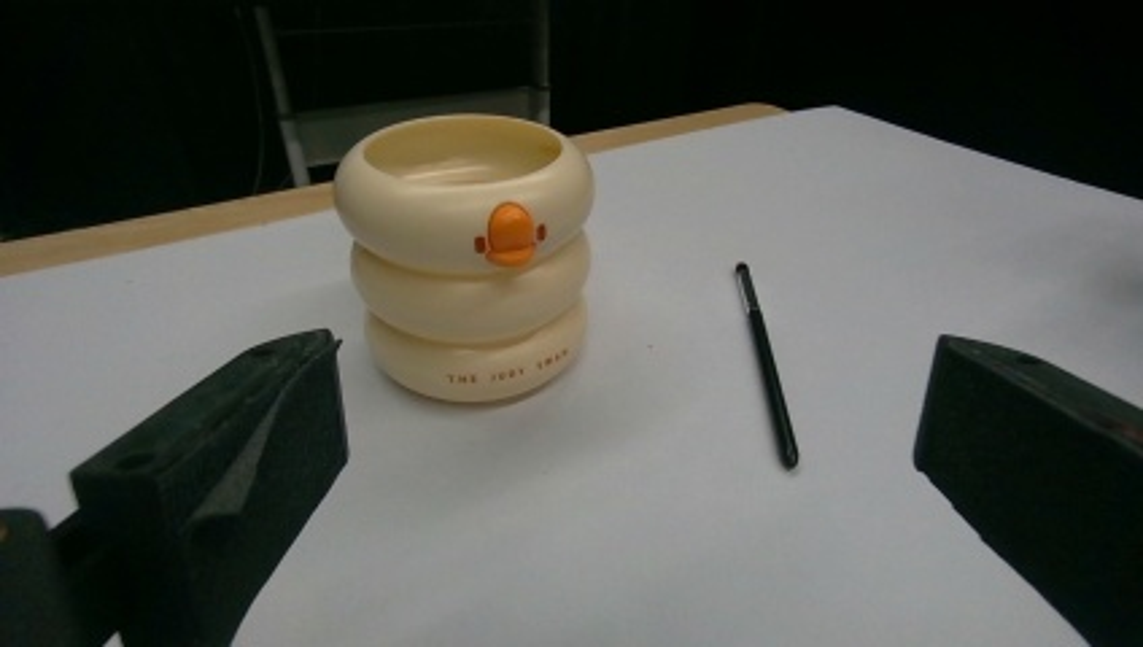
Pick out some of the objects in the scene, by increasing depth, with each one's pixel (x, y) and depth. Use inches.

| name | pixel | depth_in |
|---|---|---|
| cream ribbed cup | [470, 262] | 8.1 |
| black stylus pen | [788, 448] | 9.3 |

